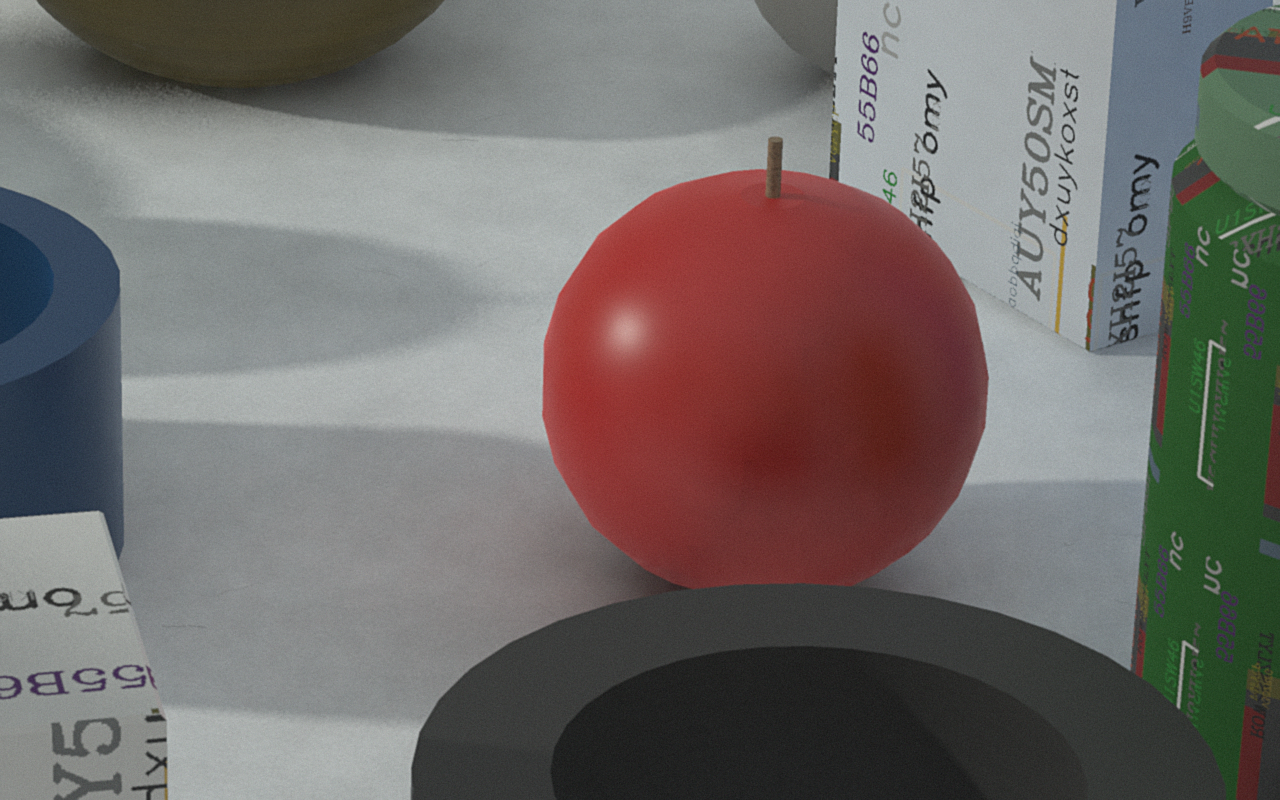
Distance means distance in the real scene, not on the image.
- Euclidean distance the spot at pixel (731, 114) to the spot at pixel (579, 625): 31.4 centimeters.
- the spot at pixel (687, 250) to the spot at pixel (732, 158) dist: 20.1 centimeters.
- the spot at pixel (115, 472) z distance from camera: 87.0 centimeters.
- depth at the spot at pixel (579, 625): 76.4 centimeters.
- the spot at pixel (666, 521) range from camera: 84.5 centimeters.
- the spot at pixel (76, 97) depth value: 106.0 centimeters.
- distance camera to the spot at pixel (731, 114): 106.3 centimeters.
- real distance the spot at pixel (666, 521) to the spot at pixel (115, 472): 9.7 centimeters.
